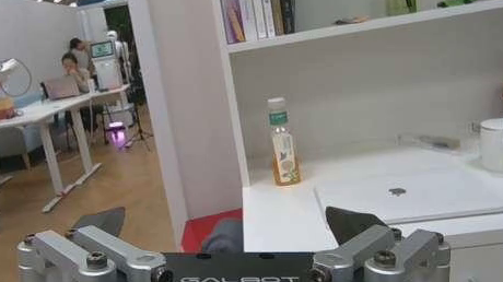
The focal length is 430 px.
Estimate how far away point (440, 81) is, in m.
1.189
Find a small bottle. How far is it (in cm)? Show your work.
Pixel: (285, 164)
Endpoints: (276, 99), (288, 185)
Size in the image = sqrt((288 - 276)**2 + (185 - 99)**2) = 87 px
Real size ~ 20.4 cm
Depth = focal length * real size / size in the image = 430 * 20.4 / 87 = 100.8 cm
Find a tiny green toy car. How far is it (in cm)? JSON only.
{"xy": [458, 0], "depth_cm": 97.4}
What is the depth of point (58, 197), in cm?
350.4
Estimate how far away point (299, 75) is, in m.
1.213
